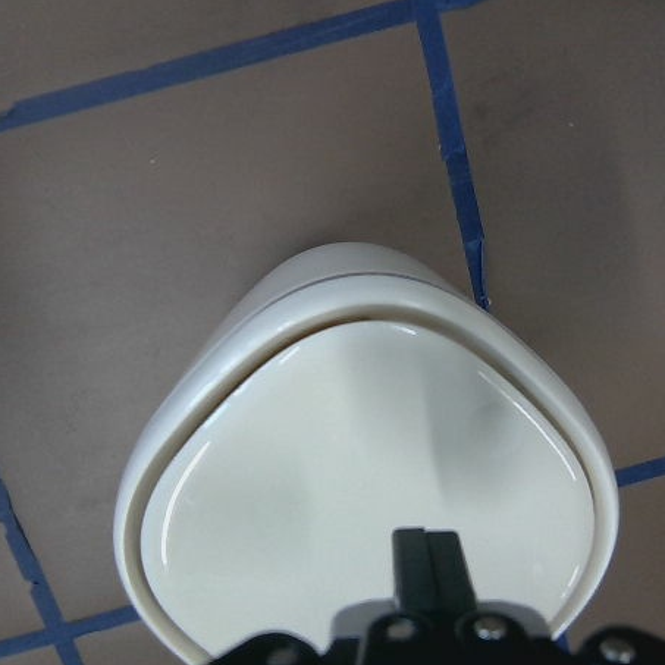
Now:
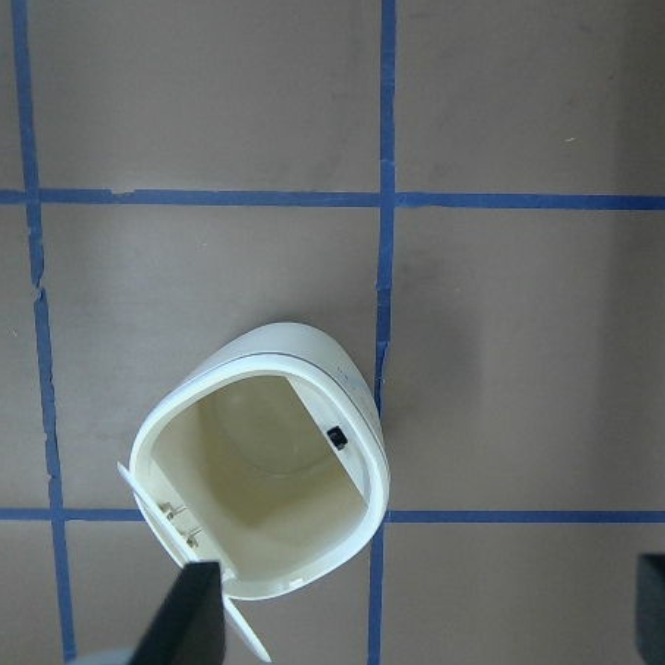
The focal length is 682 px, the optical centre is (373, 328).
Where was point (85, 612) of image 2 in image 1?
out of view
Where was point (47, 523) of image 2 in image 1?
[49, 649]
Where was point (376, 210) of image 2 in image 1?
[411, 28]
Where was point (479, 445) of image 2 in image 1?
[654, 359]
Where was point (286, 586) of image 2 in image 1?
out of view
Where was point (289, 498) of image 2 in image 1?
hidden
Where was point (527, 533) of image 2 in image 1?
out of view
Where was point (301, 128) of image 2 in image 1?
out of view
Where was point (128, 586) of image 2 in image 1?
out of view
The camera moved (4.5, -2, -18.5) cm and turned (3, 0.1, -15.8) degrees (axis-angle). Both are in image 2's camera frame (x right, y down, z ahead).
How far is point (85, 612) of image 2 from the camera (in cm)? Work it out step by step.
In image 1: out of view, so can't triangulate
Estimated depth ≈ 53.5 cm
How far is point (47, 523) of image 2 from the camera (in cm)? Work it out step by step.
In image 1: (49, 649)
Lens distortion: small
With the camera's turn undone = (49, 649) rotated by (-3, -0.1, 15.8) degrees = (-42, 589)
Disparity in x = -42 - 47 = -89 px
Pixels from centre = -42 - 373 = -415 px
Depth = (focal length · move right - pixels from centre · move ahead) / disparity = (682 · 4.5 - (-415) · (-18.5)) / (-89) = (3069 - 7677.5) / (-89) = -4608.5 / (-89) = 51.8 cm
